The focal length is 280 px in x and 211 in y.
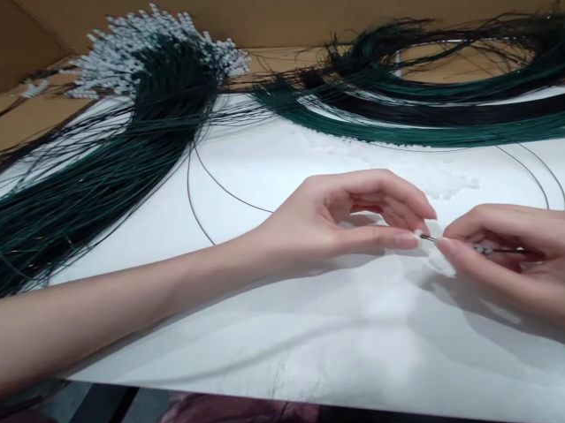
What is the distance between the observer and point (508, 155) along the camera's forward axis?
214 millimetres

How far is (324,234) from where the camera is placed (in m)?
0.157

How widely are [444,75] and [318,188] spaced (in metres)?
0.322

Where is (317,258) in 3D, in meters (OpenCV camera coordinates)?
(0.020, 0.035, 0.158)

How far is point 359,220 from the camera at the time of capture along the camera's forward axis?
0.729 feet

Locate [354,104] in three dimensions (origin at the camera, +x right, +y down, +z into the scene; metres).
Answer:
(0.086, -0.171, 0.320)

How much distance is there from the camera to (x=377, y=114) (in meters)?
0.300

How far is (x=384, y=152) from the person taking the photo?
260 mm

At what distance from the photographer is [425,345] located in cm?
15.4

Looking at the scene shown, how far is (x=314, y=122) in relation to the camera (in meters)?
0.320

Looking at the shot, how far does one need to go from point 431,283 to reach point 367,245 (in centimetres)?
6.3

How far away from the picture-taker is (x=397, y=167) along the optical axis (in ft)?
0.795

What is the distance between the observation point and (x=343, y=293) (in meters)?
0.190

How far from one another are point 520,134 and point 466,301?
0.726 ft

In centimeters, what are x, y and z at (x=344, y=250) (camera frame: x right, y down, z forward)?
(3.5, 3.0, 15.7)

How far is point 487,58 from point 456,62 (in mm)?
39
